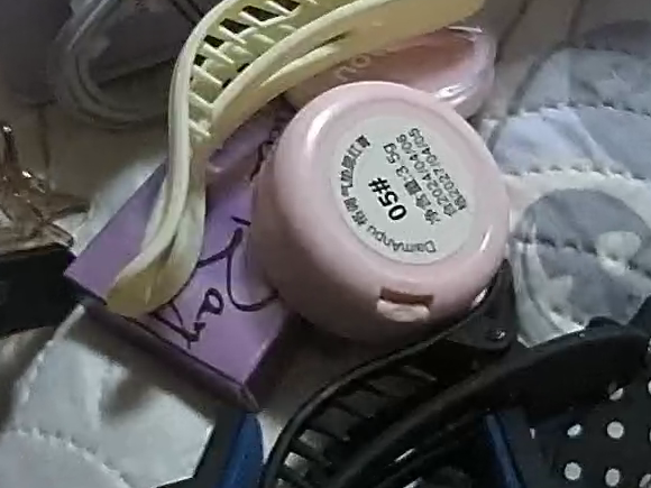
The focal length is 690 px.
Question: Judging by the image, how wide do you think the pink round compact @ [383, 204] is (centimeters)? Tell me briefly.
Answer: The real-world width of the pink round compact @ [383, 204] is close to 4.6 centimetres.

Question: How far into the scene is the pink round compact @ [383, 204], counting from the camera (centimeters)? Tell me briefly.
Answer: From where the picture was taken, the pink round compact @ [383, 204] is about 12.1 centimetres away.

